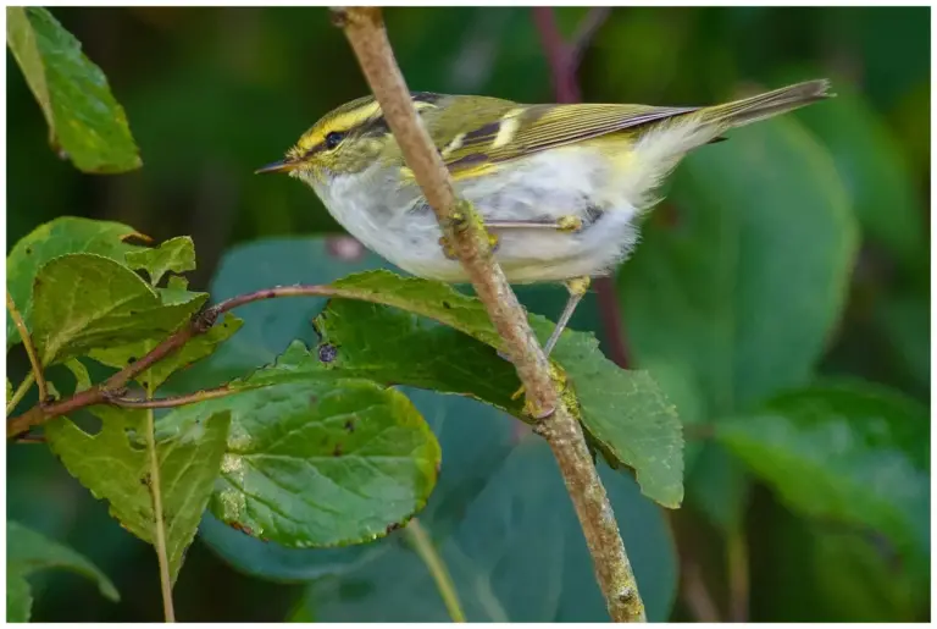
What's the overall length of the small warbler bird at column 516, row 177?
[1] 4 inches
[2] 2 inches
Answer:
1
